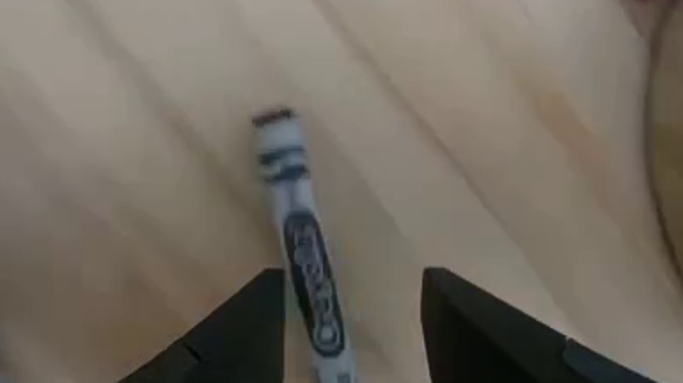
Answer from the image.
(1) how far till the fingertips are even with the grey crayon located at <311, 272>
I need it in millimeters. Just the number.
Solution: 5
